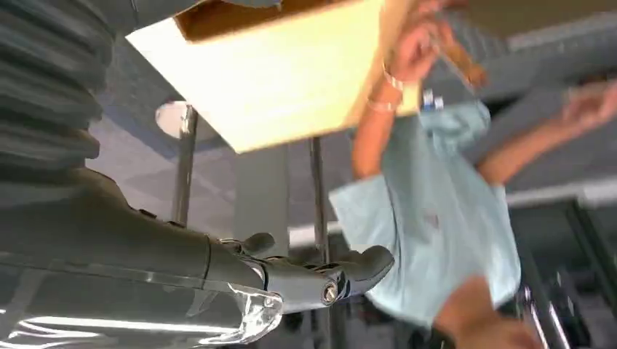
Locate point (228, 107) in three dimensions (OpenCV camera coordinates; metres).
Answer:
(-0.156, -0.135, 0.608)

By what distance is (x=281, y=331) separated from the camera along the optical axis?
3.687 metres

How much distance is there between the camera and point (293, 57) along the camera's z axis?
0.512 metres

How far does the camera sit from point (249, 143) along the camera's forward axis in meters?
0.734

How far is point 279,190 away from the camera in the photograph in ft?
4.066

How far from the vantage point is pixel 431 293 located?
0.626 metres

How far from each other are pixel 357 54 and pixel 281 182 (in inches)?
31.60

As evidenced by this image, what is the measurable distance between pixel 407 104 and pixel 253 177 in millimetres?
760

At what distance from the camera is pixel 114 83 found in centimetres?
152.1

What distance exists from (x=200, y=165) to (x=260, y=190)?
1.165m

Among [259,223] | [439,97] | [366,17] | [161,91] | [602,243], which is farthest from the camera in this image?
[602,243]

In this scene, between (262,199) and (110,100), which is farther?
(110,100)

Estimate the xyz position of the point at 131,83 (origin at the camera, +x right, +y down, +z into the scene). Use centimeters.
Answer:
(-87.3, -46.0, 153.5)

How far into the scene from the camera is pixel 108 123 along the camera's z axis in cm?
176.5

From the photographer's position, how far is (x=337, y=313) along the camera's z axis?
3.361 meters

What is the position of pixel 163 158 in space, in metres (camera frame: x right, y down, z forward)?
(-0.978, -0.125, 2.106)

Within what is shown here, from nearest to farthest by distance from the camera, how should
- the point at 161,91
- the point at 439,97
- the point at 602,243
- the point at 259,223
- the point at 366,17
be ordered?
the point at 366,17, the point at 439,97, the point at 259,223, the point at 161,91, the point at 602,243

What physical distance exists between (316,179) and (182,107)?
820 millimetres

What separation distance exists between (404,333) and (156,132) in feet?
9.608

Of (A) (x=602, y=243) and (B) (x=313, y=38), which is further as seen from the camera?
(A) (x=602, y=243)

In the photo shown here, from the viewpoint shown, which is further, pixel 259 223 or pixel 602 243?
pixel 602 243

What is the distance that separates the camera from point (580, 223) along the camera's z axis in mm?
3355

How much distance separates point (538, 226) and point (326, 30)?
4.015 meters
